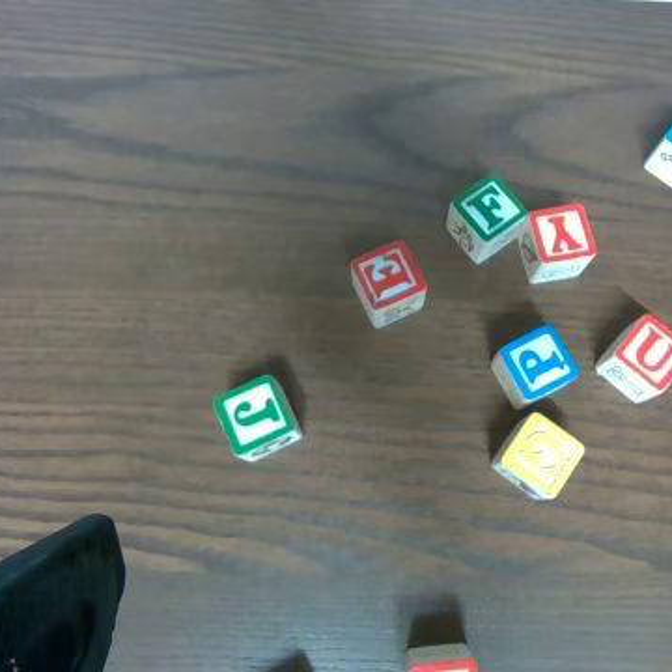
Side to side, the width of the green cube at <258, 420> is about 1.2 in.
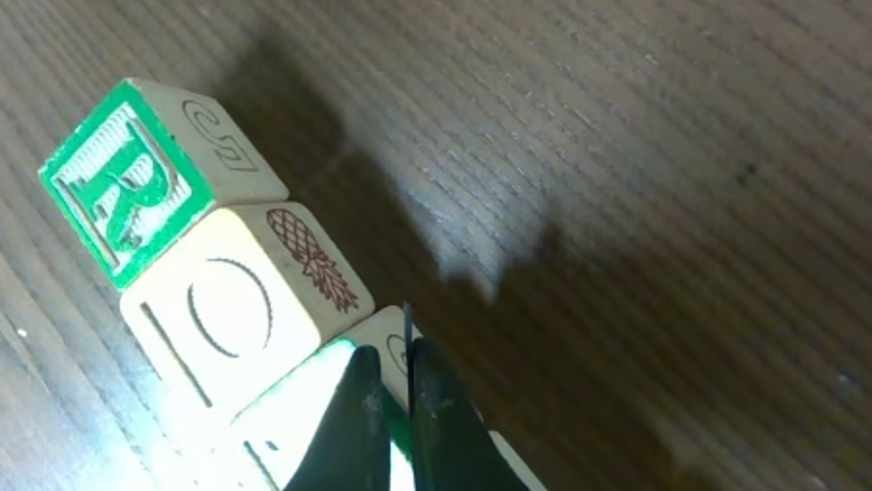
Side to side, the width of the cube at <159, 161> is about 1.5 in.
